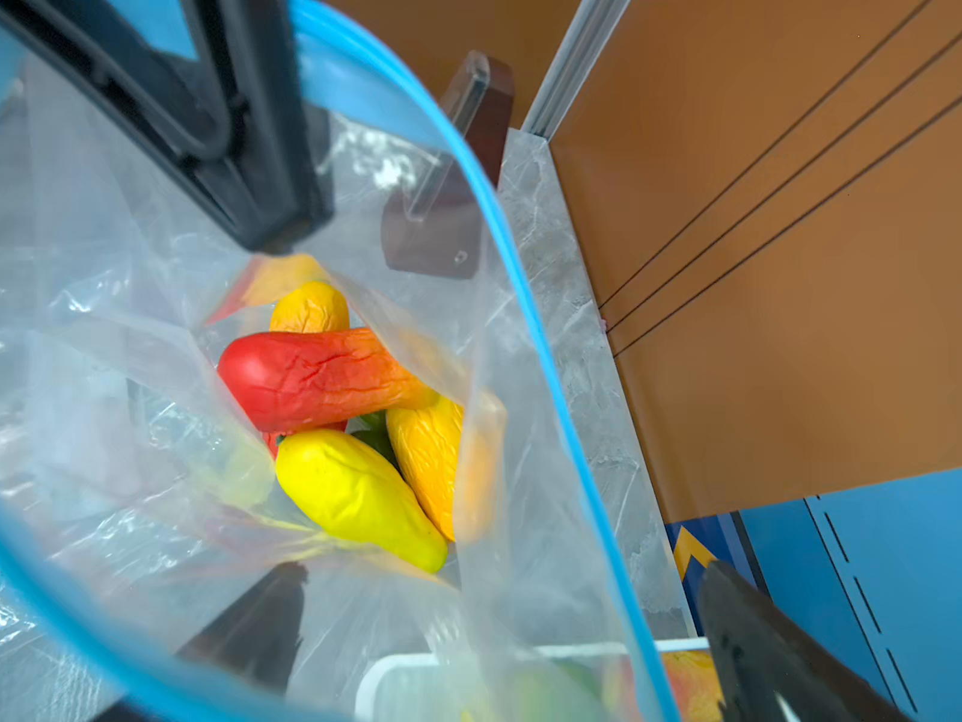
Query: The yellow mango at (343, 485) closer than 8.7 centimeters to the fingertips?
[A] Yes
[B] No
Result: [B] No
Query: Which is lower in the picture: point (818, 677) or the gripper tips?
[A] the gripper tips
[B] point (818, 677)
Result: [B] point (818, 677)
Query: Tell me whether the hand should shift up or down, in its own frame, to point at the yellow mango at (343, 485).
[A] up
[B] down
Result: [B] down
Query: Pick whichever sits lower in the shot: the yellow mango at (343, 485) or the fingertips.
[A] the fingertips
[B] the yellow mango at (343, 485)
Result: [A] the fingertips
